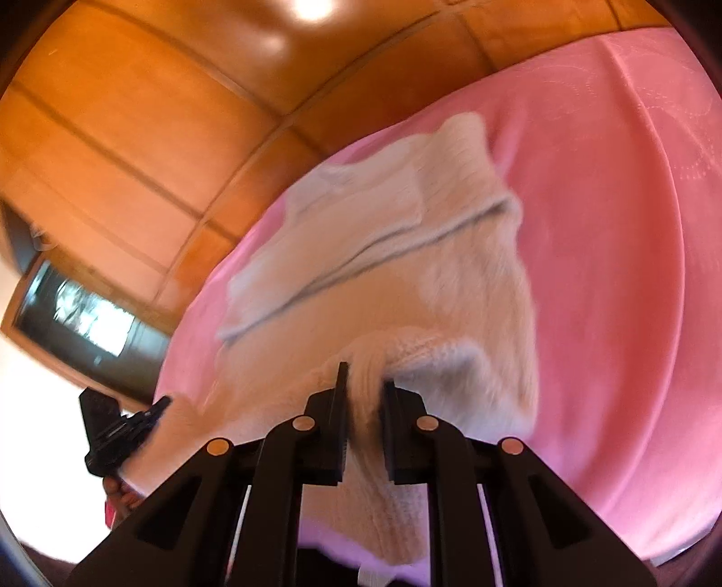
Input: Along the viewing direction, how far away is the spot at x=294, y=265 in mm? Number only.
Output: 320
Input: camera to the spot at x=461, y=381 distance pls
I need it in mm. Number only.
Output: 127
Input: Which is closest to the camera between the spot at x=187, y=235 and the spot at x=580, y=295?
Output: spot at x=580, y=295
Input: Hey, which is nearer the camera, the spot at x=146, y=385 or the spot at x=529, y=117?
Output: spot at x=529, y=117
Input: Work out how far the spot at x=580, y=295 is from the spot at x=529, y=117. I need it in mm. Number only.
Output: 222
Input: Tell me how far into the scene the spot at x=197, y=327 sits, measured from the camera. I need it in mm. Number only.
Output: 662
Input: how far away is the spot at x=461, y=381 from the spot at x=197, y=327
I need it in mm. Number only.
Output: 729
Input: What's the straight distance from the spot at x=187, y=235 over to the spot at x=146, y=385 in mm? Number only.
Output: 3077
